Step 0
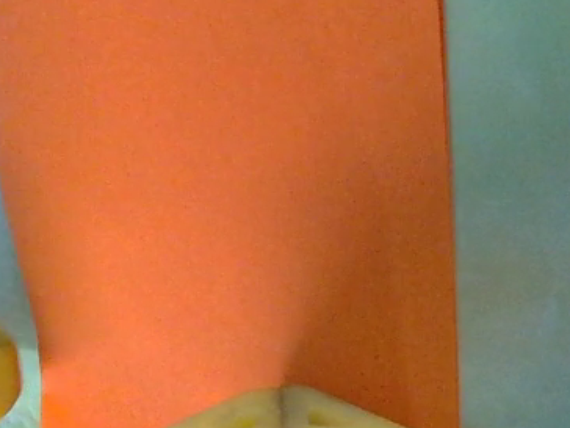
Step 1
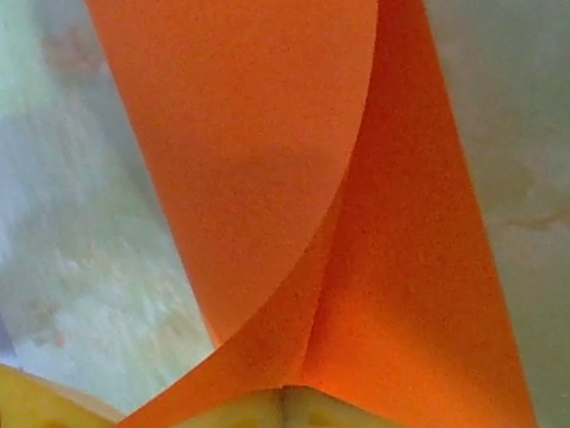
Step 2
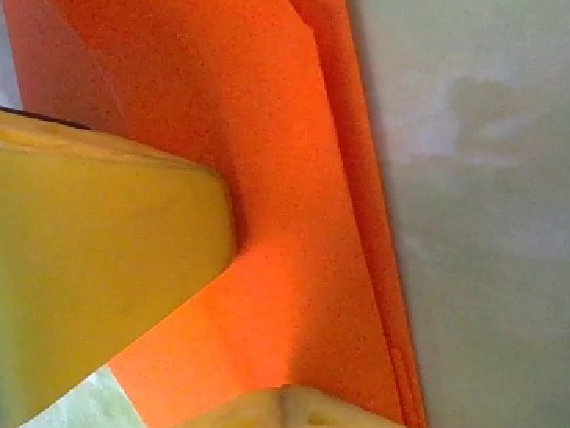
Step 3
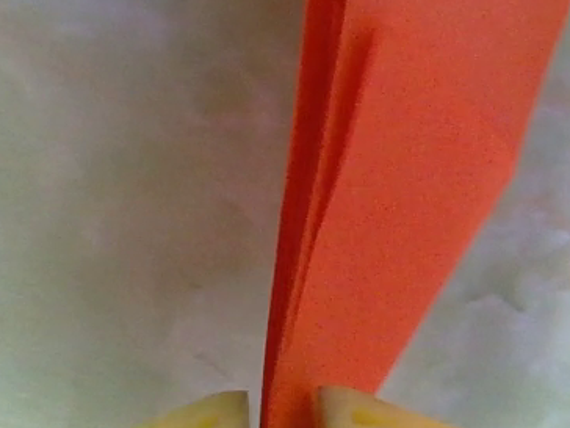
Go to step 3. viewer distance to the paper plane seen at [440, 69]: 146 mm
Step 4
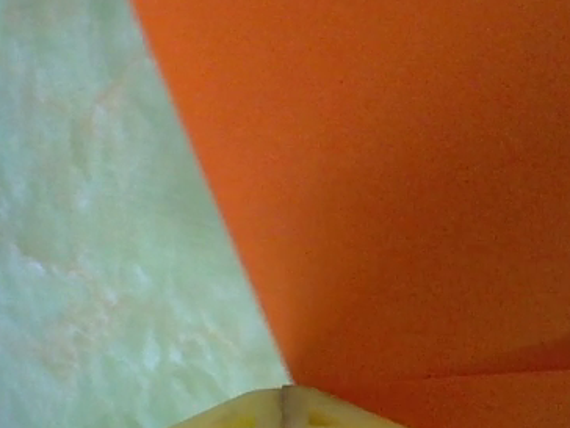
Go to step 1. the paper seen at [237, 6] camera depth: 106 mm
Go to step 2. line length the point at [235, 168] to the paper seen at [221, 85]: 12 mm
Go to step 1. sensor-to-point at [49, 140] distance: 236 mm
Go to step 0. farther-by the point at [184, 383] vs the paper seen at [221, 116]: 23 mm
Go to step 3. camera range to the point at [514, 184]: 171 mm
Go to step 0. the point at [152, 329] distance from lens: 114 mm
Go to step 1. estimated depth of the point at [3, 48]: 240 mm
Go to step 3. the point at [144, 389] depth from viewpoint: 129 mm
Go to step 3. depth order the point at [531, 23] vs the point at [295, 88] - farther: the point at [531, 23]
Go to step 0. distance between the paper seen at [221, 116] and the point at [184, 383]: 51 mm
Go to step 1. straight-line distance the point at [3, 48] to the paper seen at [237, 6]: 173 mm
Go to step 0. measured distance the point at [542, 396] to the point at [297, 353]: 35 mm
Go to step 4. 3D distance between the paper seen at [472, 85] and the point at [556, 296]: 32 mm
